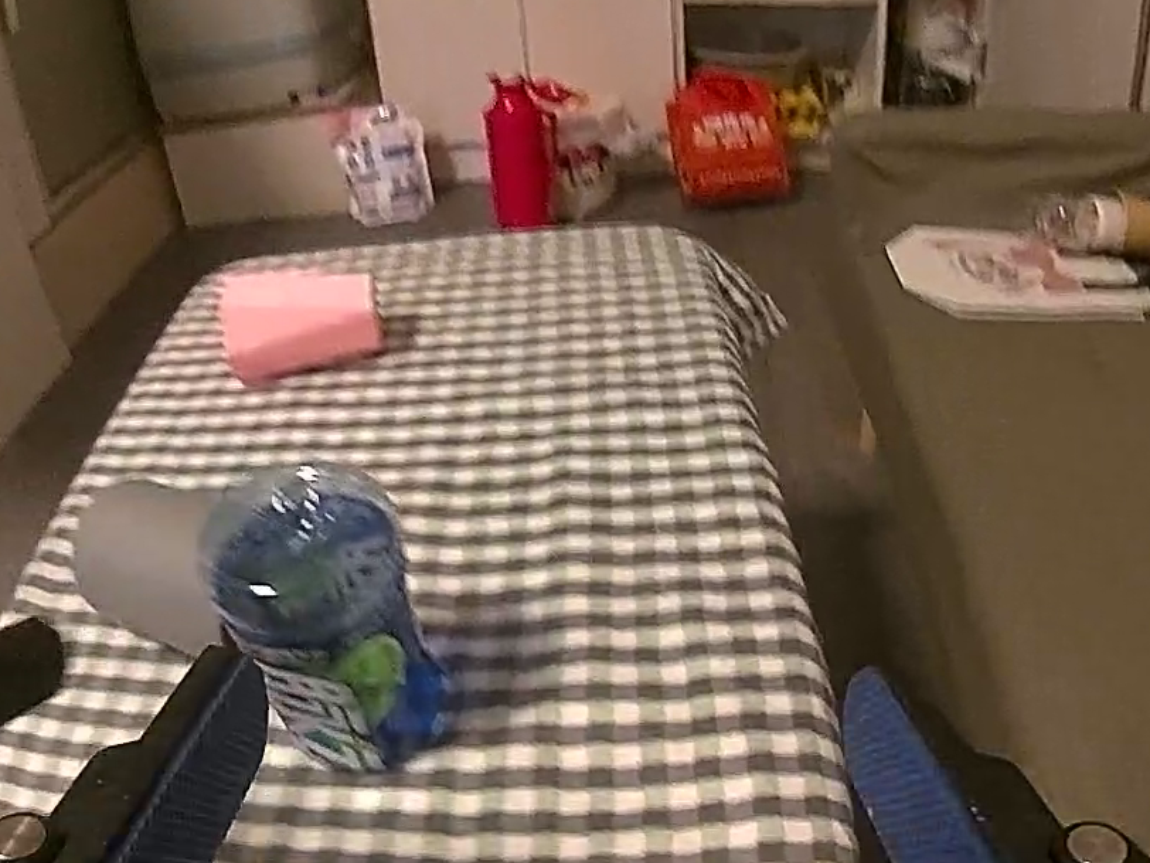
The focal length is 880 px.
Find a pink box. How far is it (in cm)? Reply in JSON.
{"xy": [288, 322], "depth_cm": 51.0}
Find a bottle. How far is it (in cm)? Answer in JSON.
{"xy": [303, 564], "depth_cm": 27.0}
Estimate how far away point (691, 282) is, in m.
0.58
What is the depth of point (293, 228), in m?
1.96
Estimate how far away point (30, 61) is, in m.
1.43
